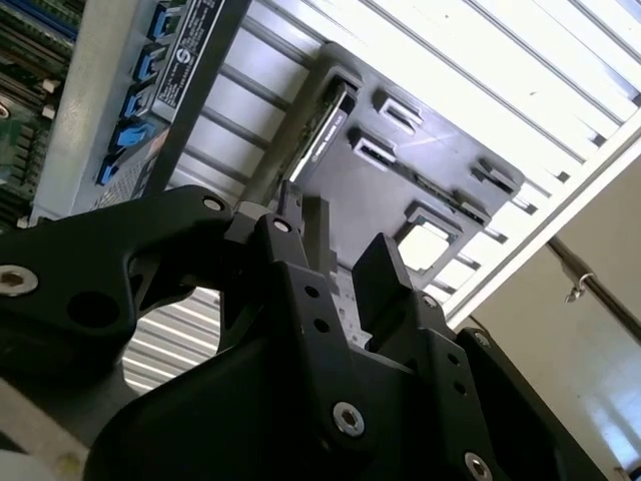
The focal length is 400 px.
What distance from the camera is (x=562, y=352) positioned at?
1744mm

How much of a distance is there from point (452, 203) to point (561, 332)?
1.672 meters

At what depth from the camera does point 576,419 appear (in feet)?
6.593

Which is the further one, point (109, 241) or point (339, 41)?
point (339, 41)

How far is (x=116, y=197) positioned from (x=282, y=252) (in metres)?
0.216

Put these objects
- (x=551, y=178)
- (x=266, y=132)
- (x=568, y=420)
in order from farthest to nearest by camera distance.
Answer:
(x=568, y=420), (x=551, y=178), (x=266, y=132)

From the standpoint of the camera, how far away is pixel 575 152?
1.169 feet

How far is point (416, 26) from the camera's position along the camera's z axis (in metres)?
0.304

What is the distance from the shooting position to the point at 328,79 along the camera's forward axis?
11.12 inches

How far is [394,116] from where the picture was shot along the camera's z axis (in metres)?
0.311

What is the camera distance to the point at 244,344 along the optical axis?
77mm

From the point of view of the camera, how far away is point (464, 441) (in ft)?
0.226

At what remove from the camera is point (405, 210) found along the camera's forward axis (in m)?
0.378

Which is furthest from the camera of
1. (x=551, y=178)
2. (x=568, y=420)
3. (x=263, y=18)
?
(x=568, y=420)

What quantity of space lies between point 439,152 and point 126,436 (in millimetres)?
340

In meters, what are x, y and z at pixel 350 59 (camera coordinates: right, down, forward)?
(0.024, -0.142, 0.310)

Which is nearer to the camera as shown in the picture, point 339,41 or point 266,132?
point 339,41

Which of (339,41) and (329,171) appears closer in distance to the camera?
(339,41)

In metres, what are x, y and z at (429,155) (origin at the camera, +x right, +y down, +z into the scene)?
(0.097, -0.074, 0.349)

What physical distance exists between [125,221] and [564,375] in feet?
7.211

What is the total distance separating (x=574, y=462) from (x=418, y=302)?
0.172 ft

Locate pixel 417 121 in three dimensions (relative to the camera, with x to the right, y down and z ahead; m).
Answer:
(0.077, -0.093, 0.313)

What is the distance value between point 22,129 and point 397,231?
0.334 m
